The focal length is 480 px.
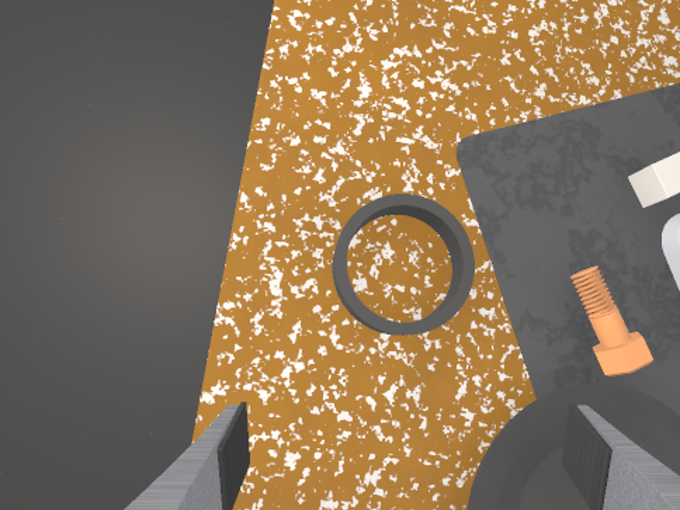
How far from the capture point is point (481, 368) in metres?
0.32

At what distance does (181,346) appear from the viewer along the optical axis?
1180 millimetres

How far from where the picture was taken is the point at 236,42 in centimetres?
133.0

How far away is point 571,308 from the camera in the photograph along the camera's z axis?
1.077 feet

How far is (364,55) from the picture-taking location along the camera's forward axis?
352mm

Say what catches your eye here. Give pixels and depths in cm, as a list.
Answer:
- block (662, 180): 32.2 cm
- bolt (610, 328): 30.3 cm

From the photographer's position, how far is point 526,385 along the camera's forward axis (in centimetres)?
31.7

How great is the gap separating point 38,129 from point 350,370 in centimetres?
125.5

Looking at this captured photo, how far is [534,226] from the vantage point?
337 millimetres

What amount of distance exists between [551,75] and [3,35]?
141.4cm

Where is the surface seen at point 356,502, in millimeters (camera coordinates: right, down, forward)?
(11, 159, 296)

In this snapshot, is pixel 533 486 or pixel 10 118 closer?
pixel 533 486

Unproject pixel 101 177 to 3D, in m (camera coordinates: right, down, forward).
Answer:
(-0.583, -0.187, 1.240)

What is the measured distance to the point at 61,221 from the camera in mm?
1214

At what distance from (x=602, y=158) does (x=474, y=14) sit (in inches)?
5.70

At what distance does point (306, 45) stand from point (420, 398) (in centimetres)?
25.8
